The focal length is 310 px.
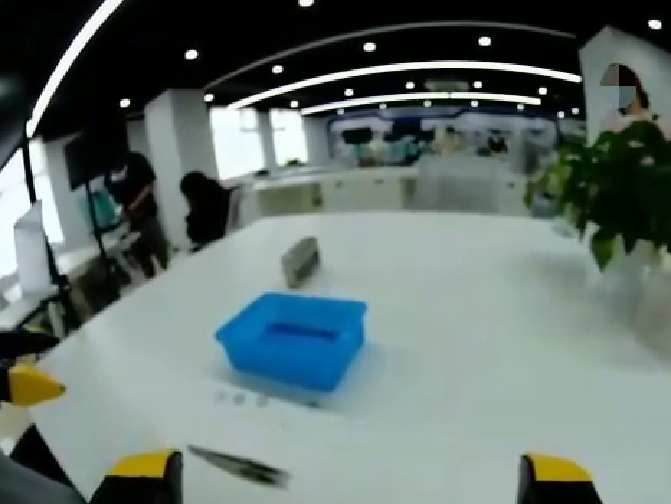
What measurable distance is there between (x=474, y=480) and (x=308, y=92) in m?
6.090

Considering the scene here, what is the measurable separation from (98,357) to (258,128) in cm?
582.2

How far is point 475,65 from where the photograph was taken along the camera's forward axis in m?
3.499

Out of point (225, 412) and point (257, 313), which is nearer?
point (225, 412)

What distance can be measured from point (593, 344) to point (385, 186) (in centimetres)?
245.9

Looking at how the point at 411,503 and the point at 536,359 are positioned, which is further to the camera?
the point at 536,359

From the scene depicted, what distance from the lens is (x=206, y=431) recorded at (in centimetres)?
27.0

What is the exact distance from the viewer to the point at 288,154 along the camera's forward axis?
18.051 feet

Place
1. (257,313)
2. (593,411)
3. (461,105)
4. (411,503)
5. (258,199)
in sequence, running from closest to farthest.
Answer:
1. (411,503)
2. (593,411)
3. (257,313)
4. (258,199)
5. (461,105)

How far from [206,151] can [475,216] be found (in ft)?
13.093

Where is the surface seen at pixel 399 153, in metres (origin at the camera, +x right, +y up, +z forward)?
(1.081, 1.746, 5.054)

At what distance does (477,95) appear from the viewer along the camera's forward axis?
454.1 centimetres

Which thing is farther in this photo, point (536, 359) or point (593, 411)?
point (536, 359)

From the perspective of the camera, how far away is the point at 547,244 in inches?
26.82

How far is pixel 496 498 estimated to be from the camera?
157mm

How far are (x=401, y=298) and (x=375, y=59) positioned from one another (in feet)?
15.448

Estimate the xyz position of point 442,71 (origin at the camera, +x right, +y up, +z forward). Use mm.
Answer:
(1744, 3193, 4354)

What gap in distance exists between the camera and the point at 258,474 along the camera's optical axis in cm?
21.6

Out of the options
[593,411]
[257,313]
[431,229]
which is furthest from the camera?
[431,229]

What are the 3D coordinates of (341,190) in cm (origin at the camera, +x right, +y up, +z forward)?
(5.7, 57.8, 283.6)

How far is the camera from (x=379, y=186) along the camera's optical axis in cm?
267.6

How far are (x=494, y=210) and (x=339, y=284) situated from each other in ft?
4.329

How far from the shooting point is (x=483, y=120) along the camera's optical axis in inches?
180.01
